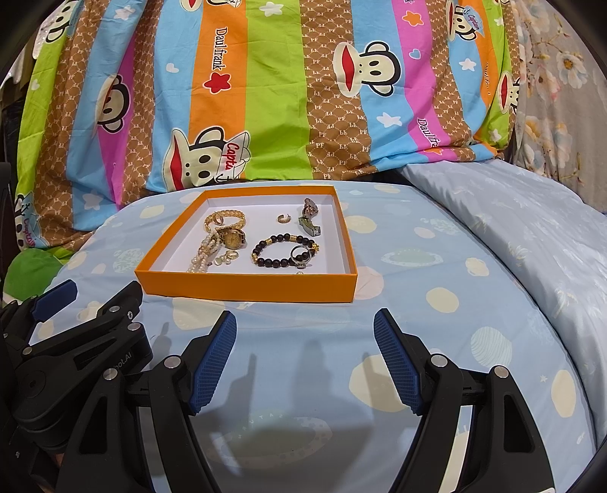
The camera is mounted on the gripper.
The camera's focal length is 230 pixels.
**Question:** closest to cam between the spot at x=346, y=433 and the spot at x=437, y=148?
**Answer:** The spot at x=346, y=433 is nearer.

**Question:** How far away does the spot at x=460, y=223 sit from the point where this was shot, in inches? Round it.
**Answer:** The spot at x=460, y=223 sits about 12 inches away.

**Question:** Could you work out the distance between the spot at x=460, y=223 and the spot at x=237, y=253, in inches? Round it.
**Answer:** Close to 13 inches.

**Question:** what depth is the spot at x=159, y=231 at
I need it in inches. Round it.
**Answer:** I'd say 12 inches.

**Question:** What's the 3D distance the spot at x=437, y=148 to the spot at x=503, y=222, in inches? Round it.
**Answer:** Around 13 inches.

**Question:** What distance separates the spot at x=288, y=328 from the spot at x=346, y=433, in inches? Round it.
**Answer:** It comes to 4 inches.

